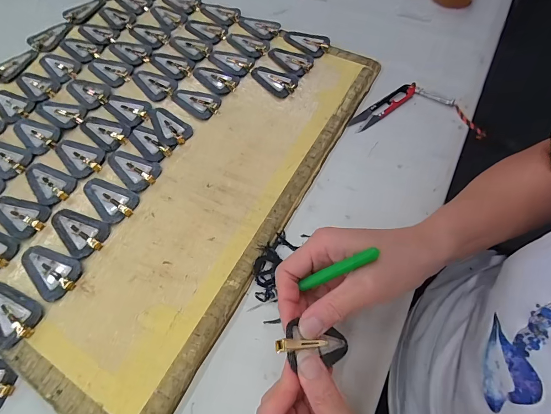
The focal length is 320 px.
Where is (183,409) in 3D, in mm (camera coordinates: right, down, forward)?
(-77, 168, 263)

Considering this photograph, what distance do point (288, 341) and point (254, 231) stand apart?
0.129 metres

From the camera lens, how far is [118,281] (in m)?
0.303

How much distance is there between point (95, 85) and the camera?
1.391ft

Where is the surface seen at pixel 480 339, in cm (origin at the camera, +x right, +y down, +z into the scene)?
(17.5, 11.3, 26.9)

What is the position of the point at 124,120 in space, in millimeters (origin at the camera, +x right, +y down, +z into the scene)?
(-188, -107, 396)

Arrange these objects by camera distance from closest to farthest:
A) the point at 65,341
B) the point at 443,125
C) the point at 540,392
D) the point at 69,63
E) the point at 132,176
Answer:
the point at 540,392 < the point at 65,341 < the point at 132,176 < the point at 443,125 < the point at 69,63

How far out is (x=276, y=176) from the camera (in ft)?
1.169

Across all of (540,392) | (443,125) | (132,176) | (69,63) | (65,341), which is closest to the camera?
(540,392)

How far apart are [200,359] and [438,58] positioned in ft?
1.623

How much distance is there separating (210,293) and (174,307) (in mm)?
34

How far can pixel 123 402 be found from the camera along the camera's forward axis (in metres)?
0.256

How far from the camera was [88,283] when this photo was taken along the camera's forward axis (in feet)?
0.997

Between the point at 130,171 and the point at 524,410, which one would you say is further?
the point at 130,171

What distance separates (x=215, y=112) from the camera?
0.405m

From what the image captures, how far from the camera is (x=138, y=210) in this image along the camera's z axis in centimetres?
33.9

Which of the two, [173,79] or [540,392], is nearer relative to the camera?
[540,392]

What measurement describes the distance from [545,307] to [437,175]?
17.9cm

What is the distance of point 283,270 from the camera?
0.806ft

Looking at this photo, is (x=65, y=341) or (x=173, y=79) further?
(x=173, y=79)

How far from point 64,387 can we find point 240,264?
0.176 meters

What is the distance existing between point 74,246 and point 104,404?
0.149 metres

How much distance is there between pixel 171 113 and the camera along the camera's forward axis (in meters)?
0.406
